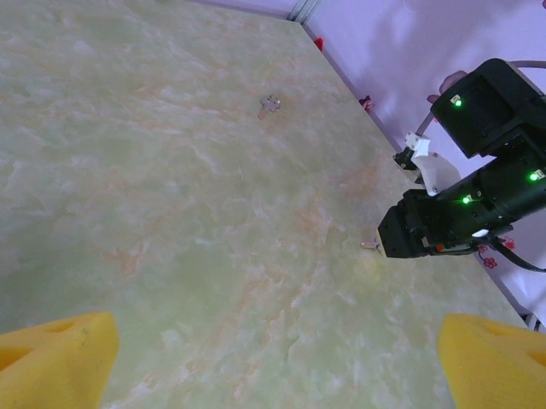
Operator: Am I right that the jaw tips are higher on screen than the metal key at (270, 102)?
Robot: No
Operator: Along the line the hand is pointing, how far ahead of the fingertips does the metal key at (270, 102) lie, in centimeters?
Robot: Approx. 42.1 cm
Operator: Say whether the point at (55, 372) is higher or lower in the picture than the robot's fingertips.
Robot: Lower
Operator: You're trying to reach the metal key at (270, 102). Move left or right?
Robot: Left
